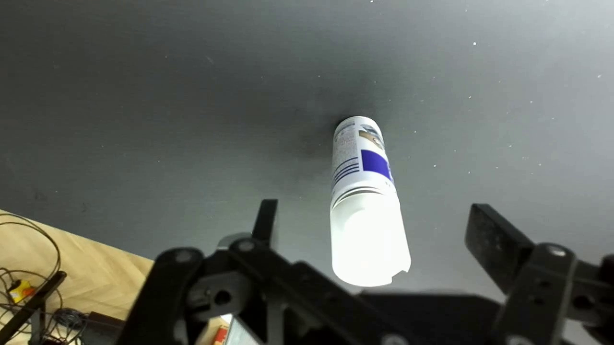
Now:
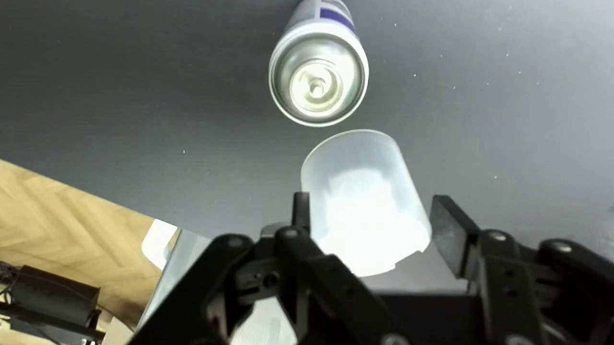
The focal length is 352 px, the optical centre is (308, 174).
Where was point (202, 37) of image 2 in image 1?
[265, 150]
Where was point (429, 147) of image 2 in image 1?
[454, 216]
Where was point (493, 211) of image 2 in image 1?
hidden
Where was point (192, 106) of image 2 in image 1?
[257, 198]
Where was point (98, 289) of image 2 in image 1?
hidden
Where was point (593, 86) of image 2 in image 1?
[590, 161]
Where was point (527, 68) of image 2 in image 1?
[529, 152]
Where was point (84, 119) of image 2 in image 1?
[174, 213]
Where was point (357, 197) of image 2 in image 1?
hidden
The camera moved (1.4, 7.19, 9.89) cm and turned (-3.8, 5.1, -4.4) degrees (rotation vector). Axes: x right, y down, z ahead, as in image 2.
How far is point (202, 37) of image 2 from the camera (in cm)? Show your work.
Match in image 1: (265, 150)
Lens distortion: small
With the camera's turn undone = (265, 150) rotated by (3.8, -5.1, 4.4) degrees = (235, 121)
Disparity in y = 121 − 37 = 84 px
Pixels from centre = 121 − 174 = -53 px
Depth = (focal length × move down − pixels from centre × move ahead) / disparity = (352 × 7.19 − (-53) × 9.89) / 84 = (2530.88 − (-524.17)) / 84 = 3055.05 / 84 = 36.4 cm
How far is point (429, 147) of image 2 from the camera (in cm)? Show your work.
Match in image 1: (454, 216)
Lens distortion: small
With the camera's turn undone = (454, 216) rotated by (3.8, -5.1, 4.4) degrees = (415, 201)
Disparity in y = 201 − 147 = 54 px
Pixels from centre = 201 − 174 = 27 px
Depth = (focal length × move down − pixels from centre × move ahead) / disparity = (352 × 7.19 − 27 × 9.89) / 54 = (2530.88 − 267.03) / 54 = 2263.85 / 54 = 41.9 cm
